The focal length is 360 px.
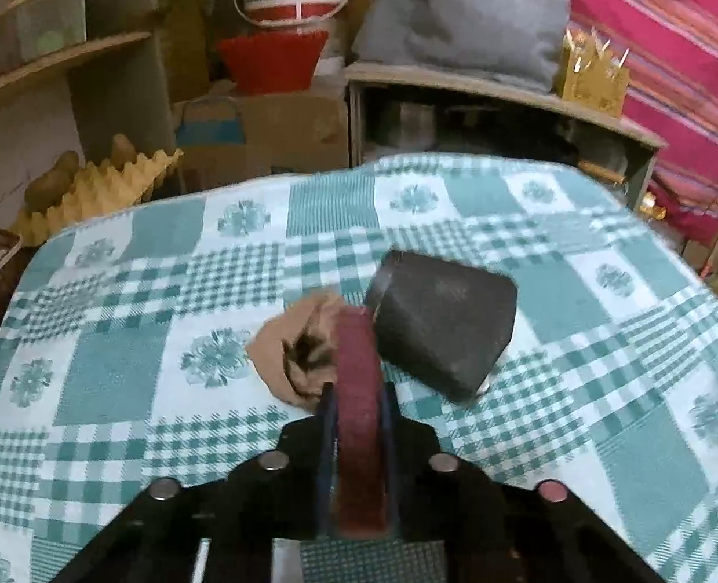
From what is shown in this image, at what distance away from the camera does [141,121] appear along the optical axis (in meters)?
0.56

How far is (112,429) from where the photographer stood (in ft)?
0.51

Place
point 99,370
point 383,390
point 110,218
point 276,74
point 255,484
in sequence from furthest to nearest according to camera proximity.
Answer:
point 276,74, point 110,218, point 99,370, point 383,390, point 255,484

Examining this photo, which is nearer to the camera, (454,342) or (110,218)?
(454,342)

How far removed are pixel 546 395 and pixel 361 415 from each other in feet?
0.43

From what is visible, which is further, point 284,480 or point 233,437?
point 233,437

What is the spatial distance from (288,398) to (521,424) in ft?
0.40

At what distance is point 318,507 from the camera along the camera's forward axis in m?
0.07

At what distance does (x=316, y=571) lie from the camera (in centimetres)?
11.5

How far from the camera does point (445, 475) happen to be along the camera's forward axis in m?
0.07

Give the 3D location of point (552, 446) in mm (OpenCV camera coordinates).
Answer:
(103, 81, 157)

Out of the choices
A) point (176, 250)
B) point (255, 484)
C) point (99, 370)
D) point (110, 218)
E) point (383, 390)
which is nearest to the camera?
point (255, 484)

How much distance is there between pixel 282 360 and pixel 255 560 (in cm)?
11.1

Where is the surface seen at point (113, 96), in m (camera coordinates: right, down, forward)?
(-0.494, -0.403, 0.517)

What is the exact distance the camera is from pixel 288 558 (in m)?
0.12

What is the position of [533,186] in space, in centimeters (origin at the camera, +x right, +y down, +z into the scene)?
(20.6, -12.6, 37.7)

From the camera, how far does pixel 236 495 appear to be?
0.06 meters

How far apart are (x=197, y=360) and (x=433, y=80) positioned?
26.10 inches

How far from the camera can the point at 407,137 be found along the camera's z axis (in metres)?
0.79

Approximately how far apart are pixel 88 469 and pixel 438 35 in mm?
918

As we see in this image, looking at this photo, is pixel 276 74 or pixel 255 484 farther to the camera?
pixel 276 74

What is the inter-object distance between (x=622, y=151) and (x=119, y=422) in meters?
1.03

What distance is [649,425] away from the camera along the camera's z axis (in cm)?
15.6
